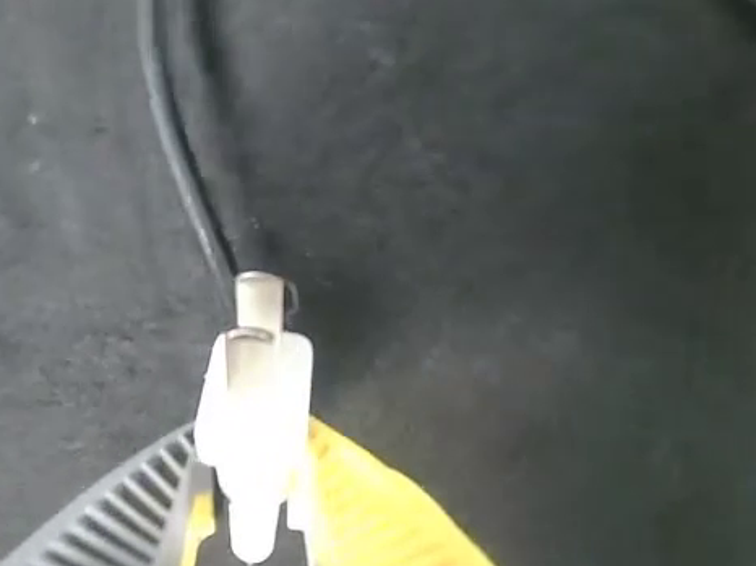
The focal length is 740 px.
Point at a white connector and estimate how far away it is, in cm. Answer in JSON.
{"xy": [253, 409], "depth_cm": 11.0}
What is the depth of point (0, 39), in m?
0.10
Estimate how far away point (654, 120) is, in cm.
11.1
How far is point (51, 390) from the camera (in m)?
0.14
